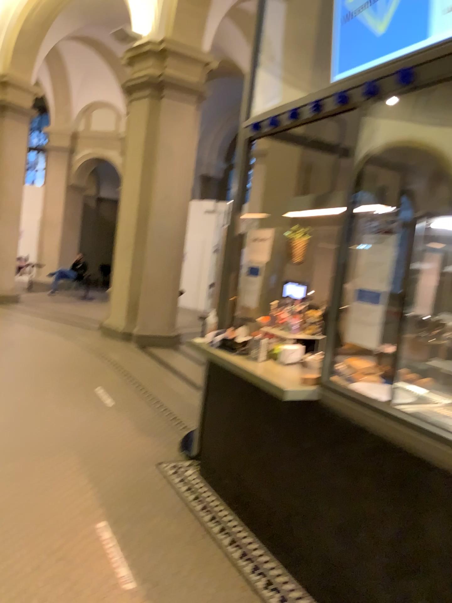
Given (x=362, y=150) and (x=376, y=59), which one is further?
(x=376, y=59)

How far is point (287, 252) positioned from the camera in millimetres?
4371

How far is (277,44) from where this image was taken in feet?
15.1

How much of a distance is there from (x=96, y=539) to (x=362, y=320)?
1.81m

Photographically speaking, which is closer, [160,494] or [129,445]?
[160,494]

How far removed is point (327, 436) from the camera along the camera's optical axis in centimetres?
239

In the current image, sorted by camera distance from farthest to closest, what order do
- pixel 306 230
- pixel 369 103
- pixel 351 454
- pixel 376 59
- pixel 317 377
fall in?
pixel 306 230, pixel 376 59, pixel 317 377, pixel 369 103, pixel 351 454

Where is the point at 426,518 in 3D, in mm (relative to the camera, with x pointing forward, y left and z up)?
(1858, -744, -826)

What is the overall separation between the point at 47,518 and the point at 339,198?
9.44 feet

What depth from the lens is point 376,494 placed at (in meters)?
2.08

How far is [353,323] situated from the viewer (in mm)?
2396

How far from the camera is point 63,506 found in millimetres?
2963

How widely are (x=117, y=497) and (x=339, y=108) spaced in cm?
260

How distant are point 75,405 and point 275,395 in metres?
2.86

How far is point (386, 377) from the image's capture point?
3066 mm

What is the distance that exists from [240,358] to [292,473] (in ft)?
2.39

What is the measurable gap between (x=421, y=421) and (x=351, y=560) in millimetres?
737

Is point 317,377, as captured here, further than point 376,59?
No

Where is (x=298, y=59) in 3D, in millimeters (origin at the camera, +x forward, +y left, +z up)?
(4410, -649, 2072)

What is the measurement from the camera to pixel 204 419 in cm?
360

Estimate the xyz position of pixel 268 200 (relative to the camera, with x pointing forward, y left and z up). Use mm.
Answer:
(4516, -389, 851)

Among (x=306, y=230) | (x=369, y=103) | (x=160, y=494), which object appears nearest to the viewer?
(x=369, y=103)

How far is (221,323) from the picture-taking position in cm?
368
